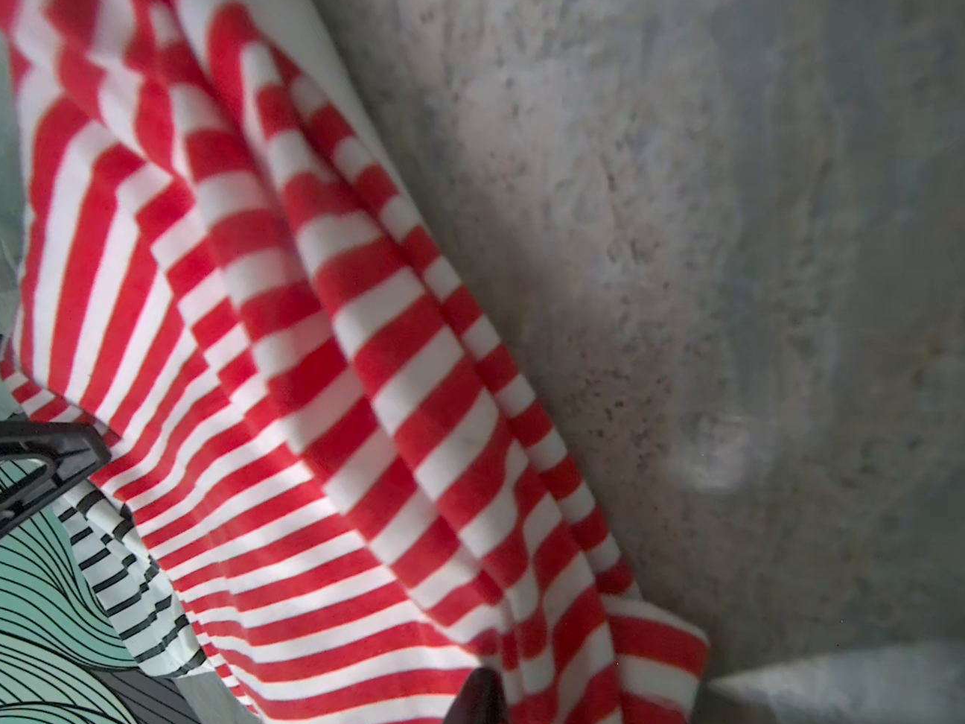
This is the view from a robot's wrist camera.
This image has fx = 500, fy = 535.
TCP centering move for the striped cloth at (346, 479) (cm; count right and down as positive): -4, -4
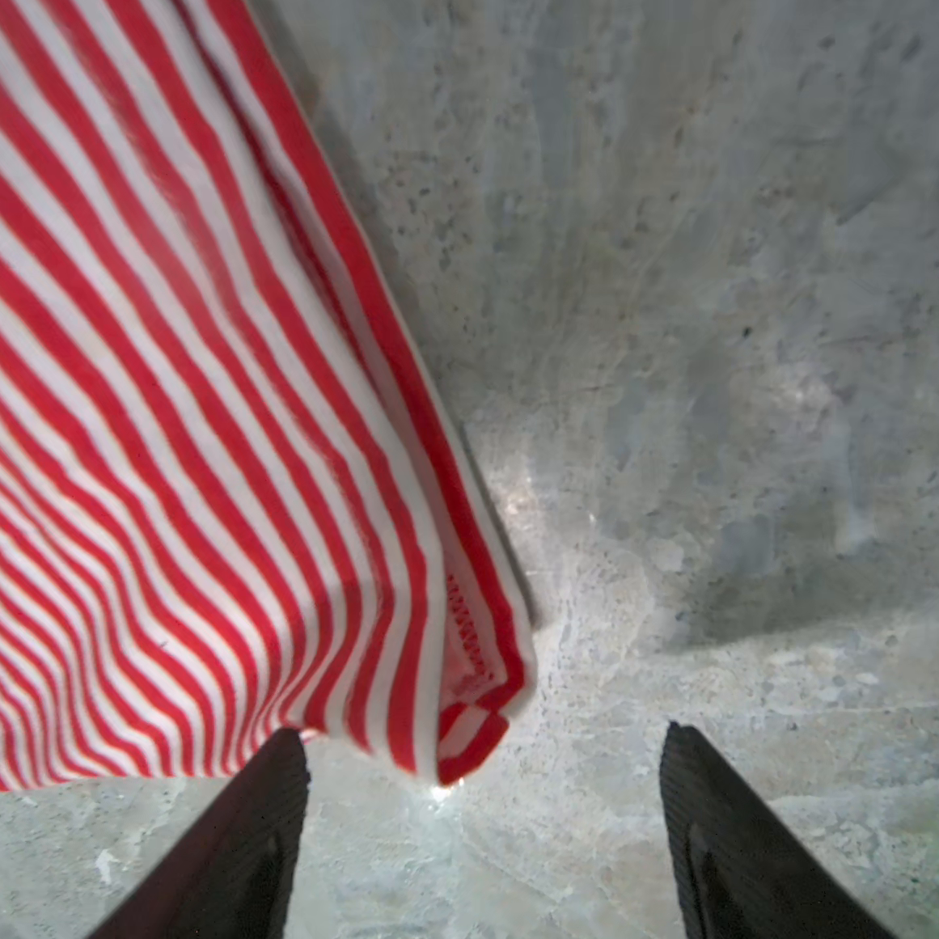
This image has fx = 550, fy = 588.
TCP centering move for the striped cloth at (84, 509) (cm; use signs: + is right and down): -8, -2
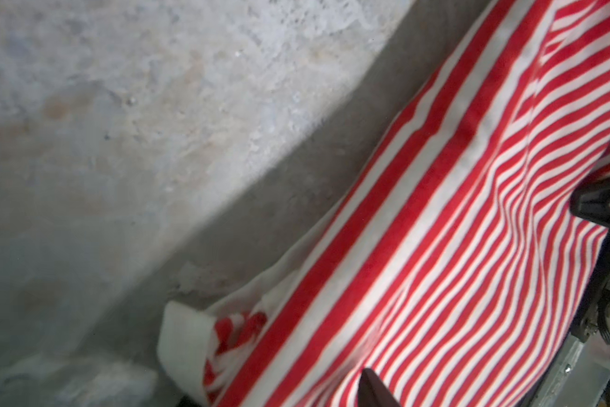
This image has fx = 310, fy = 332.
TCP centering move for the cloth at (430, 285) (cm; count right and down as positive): 6, -1
